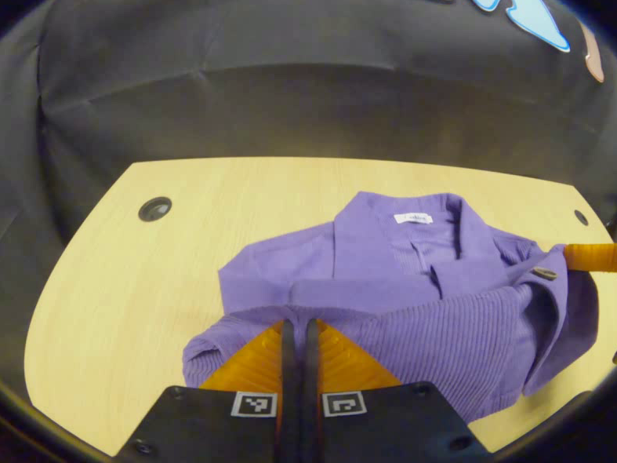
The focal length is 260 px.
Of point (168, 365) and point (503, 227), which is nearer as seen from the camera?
point (168, 365)

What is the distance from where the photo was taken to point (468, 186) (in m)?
0.389

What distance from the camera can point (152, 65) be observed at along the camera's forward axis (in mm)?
294

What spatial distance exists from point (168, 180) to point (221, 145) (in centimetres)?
12.4

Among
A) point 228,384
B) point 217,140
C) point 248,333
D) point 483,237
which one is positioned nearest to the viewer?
point 228,384

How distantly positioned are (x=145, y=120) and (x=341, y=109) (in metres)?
0.387

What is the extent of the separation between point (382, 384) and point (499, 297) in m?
0.151

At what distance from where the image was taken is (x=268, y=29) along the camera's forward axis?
0.255 m

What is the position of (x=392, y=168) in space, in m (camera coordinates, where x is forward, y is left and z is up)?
(0.415, -0.150, 0.126)

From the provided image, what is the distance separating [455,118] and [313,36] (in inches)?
10.82

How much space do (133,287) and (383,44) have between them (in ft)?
1.676

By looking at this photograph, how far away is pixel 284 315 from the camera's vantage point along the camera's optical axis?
0.497ft

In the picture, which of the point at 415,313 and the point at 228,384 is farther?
the point at 415,313

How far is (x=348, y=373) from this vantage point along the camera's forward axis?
0.298 ft

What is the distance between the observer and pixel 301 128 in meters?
0.393

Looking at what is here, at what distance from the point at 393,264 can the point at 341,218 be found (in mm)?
92

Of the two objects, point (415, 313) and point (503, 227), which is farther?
point (503, 227)

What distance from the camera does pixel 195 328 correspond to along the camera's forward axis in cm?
21.2

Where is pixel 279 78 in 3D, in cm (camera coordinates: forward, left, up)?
(32.3, 4.3, 27.0)

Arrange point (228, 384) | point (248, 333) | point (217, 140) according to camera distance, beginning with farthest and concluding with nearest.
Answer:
point (217, 140)
point (248, 333)
point (228, 384)

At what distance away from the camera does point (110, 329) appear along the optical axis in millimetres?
193

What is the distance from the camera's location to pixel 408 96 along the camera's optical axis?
0.325 m

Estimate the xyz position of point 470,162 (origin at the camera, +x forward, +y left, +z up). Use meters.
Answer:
(0.404, -0.321, 0.148)
